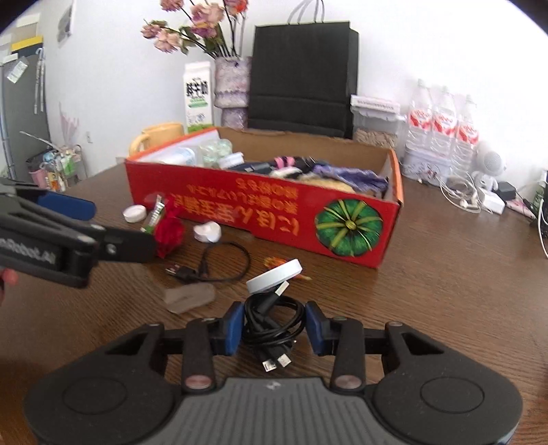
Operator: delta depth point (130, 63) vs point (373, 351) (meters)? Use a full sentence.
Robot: How much farther point (130, 63) is than point (373, 351) from the camera: 0.713 m.
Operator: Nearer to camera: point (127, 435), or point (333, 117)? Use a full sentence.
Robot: Of point (127, 435) and point (333, 117), the shallower in depth is point (127, 435).
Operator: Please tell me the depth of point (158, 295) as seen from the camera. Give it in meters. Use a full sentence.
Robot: Point (158, 295) lies at roughly 0.197 m from the camera.
